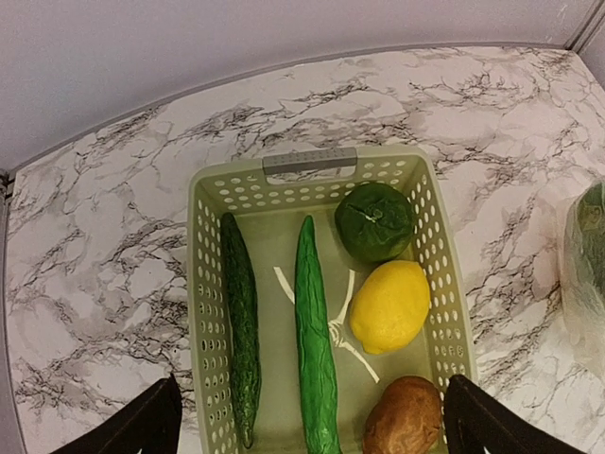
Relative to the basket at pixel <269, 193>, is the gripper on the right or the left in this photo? Right
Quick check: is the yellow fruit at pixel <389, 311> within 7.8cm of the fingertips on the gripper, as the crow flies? No
